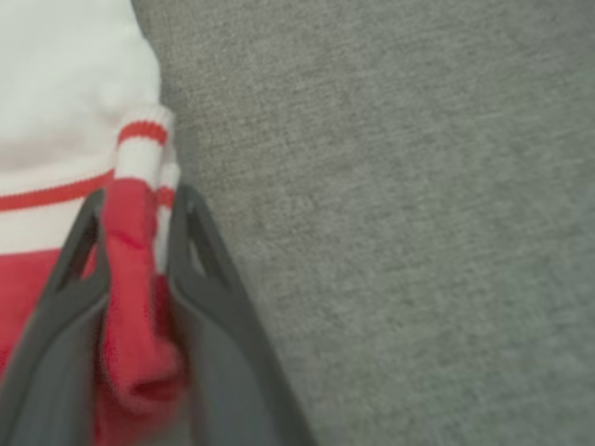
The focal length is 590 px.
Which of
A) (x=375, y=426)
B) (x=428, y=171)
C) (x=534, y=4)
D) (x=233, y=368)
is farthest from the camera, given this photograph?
(x=534, y=4)

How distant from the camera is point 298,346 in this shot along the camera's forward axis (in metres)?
0.10

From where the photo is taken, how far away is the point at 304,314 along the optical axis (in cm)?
10.6

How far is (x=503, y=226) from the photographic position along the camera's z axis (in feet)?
0.37

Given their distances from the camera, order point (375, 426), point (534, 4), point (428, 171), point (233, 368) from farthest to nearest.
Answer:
1. point (534, 4)
2. point (428, 171)
3. point (375, 426)
4. point (233, 368)

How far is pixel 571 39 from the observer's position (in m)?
0.13

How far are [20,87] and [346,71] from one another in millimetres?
69

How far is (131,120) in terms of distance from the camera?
0.10 metres

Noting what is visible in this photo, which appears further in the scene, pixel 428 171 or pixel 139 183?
pixel 428 171

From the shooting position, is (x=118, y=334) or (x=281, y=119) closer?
(x=118, y=334)

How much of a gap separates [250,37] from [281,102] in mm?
22

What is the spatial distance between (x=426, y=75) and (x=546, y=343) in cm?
5.5

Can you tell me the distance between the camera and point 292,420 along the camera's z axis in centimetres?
6.7

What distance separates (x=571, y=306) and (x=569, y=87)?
4.5 centimetres

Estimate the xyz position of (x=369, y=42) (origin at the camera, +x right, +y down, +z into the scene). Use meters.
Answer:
(0.016, -0.040, 0.136)

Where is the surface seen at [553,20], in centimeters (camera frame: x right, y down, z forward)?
(5.1, -4.2, 13.6)

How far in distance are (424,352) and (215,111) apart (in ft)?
0.20

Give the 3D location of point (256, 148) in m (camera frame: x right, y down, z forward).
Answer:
(-0.008, -0.015, 0.123)

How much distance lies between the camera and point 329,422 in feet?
0.32

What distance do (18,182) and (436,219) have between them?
7.6 centimetres

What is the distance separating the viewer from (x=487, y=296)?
10.7 cm

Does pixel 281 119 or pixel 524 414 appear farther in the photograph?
pixel 281 119

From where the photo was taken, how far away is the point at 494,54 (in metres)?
0.13
